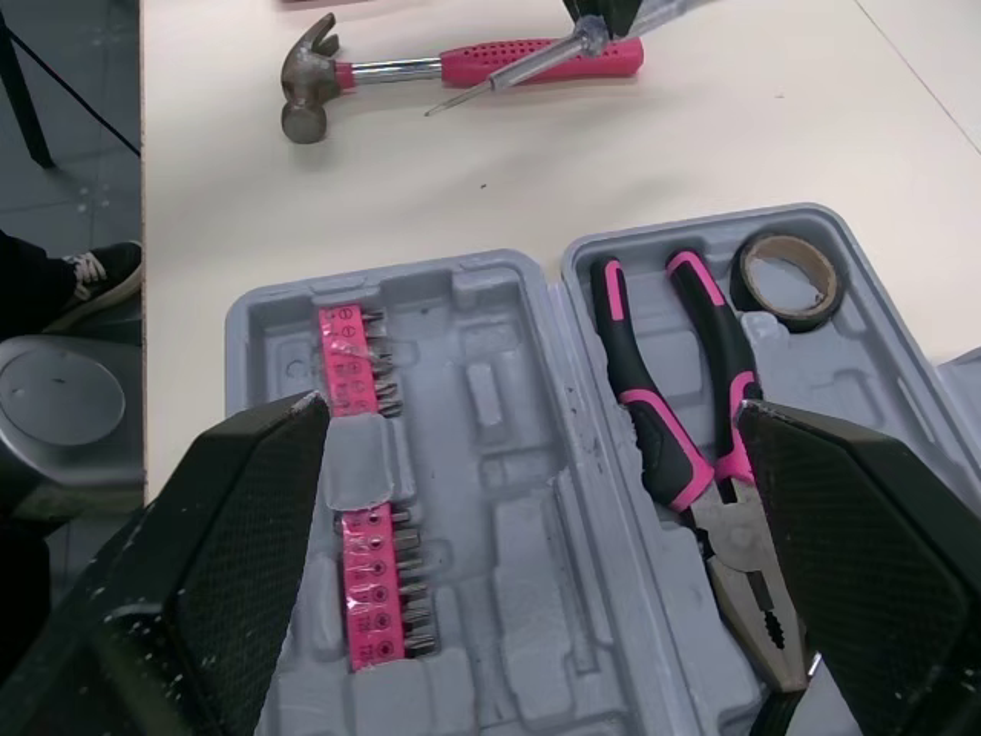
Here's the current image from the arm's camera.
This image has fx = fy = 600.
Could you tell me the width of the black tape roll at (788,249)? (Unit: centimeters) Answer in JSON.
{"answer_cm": 4.2}
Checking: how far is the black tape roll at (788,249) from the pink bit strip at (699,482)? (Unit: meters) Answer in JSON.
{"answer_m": 0.111}
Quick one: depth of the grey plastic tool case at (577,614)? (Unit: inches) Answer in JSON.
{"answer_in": 7.0}
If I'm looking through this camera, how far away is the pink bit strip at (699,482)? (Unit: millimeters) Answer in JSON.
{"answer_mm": 189}
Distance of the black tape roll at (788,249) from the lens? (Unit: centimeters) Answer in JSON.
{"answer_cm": 23.9}
